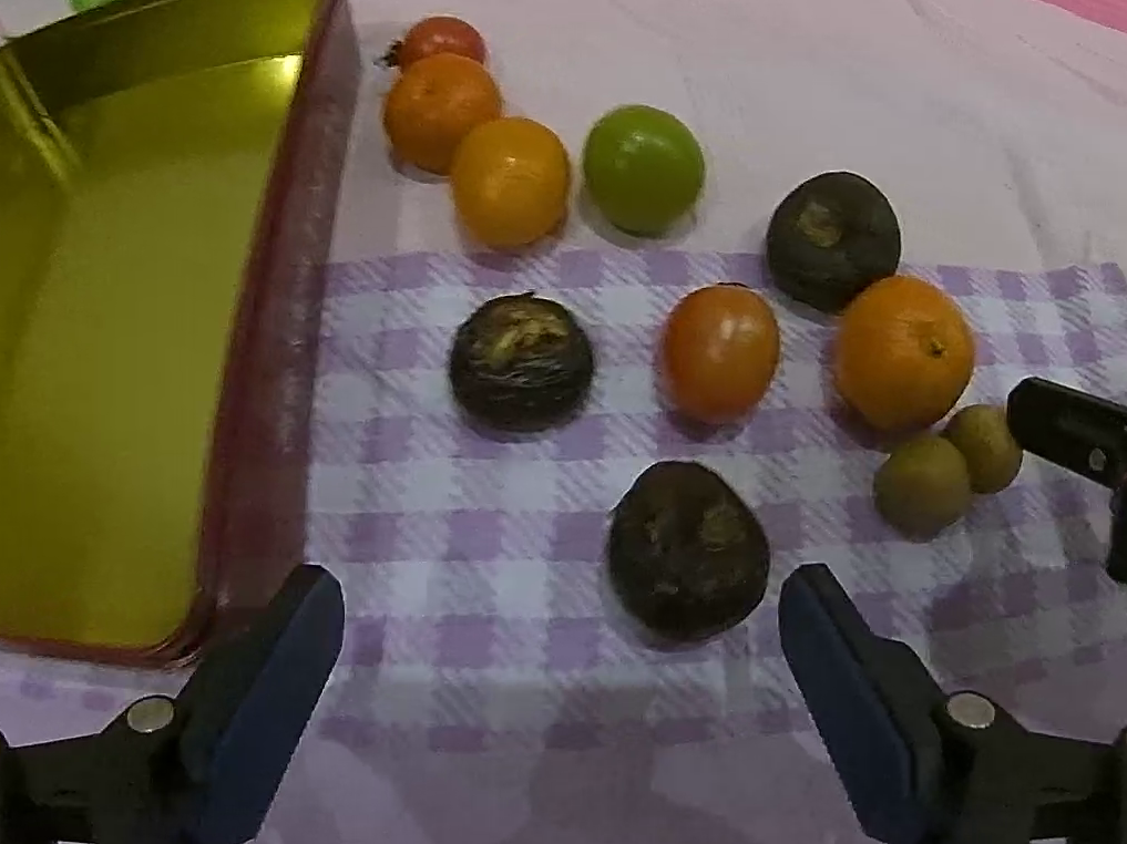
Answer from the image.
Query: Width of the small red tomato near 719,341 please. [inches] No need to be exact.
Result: about 1 inch
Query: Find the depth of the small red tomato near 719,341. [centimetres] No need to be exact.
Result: about 16 centimetres
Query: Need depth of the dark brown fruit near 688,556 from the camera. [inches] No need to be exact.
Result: about 5 inches
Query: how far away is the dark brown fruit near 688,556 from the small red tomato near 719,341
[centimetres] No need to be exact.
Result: about 5 centimetres
